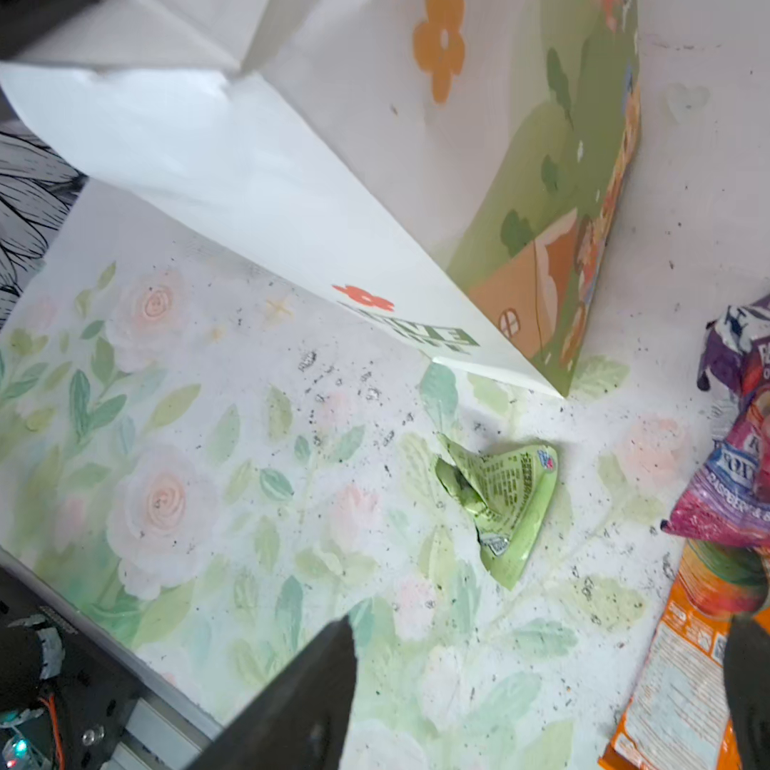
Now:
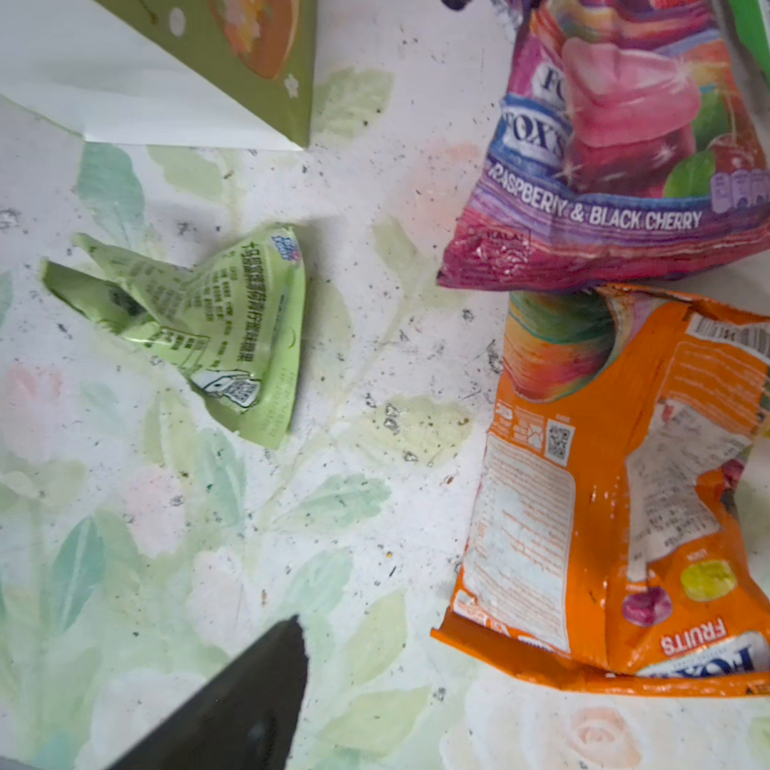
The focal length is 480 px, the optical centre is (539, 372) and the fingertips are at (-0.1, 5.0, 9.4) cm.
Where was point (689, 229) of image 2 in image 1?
out of view
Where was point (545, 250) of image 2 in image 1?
[734, 530]
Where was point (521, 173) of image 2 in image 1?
[728, 486]
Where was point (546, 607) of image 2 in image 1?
[699, 766]
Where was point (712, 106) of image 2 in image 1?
out of view
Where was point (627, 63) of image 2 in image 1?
out of view
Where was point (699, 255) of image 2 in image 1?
out of view
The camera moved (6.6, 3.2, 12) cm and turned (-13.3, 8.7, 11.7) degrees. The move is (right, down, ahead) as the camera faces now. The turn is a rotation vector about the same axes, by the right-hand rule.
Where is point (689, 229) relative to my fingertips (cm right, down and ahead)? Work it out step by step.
In image 1: out of view, so can't triangulate
Depth by eye: about 15.9 cm
Right of the camera: about 5.0 cm
Down from the camera: about -4.5 cm
Offset = (right, down, depth) - fingertips = (5.0, -4.5, 15.9) - (-0.1, 5.0, 9.4) = (5.1, -9.5, 6.5) cm
If I closed now, would that point be between the fingertips? no
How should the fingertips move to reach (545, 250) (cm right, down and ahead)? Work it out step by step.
In image 1: (734, 530)
Lens distortion: small, but non-square pixels can throw off triangulation
Depth by eye: about 14.6 cm
Right of the camera: about 0.2 cm
Down from the camera: about -3.5 cm
Offset = (right, down, depth) - fingertips = (0.2, -3.5, 14.6) - (-0.1, 5.0, 9.4) = (0.3, -8.5, 5.2) cm
If I closed now, would that point be between the fingertips? no
